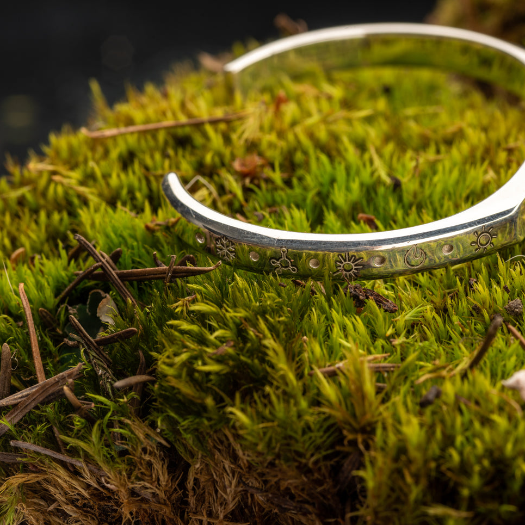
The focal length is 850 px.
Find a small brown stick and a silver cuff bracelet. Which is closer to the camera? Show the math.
Small brown stick: at (164, 125), depth ≈ 15.1 cm
Silver cuff bracelet: at (405, 240), depth ≈ 11.3 cm
Compare the depths: 11.3 < 15.1
Answer: silver cuff bracelet
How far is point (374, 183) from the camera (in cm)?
14.0
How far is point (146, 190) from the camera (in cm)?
14.3
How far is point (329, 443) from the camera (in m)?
0.103
